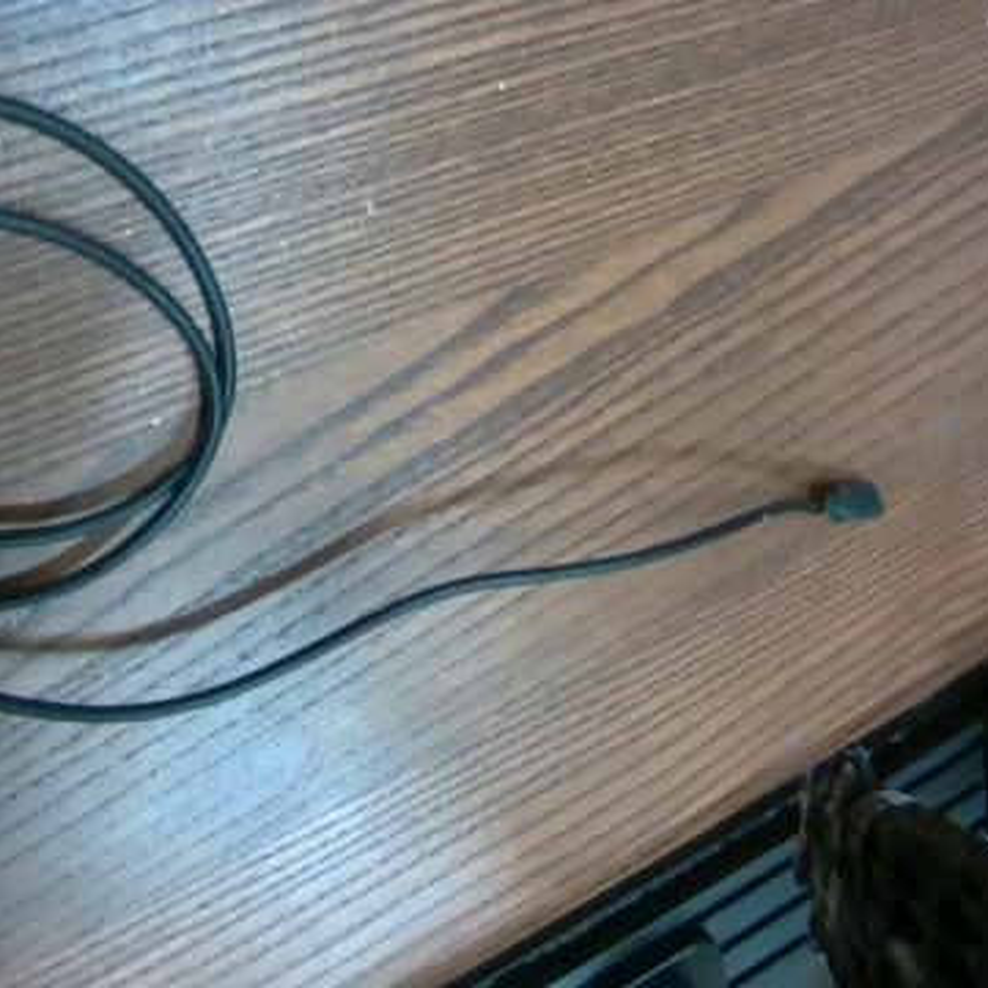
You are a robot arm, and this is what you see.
The sideways correction needed to align the end effector with the small plug @ (849, 500) is 144 mm to the right.
The fingertips would come level with the small plug @ (849, 500) after a forward move of 180 mm.
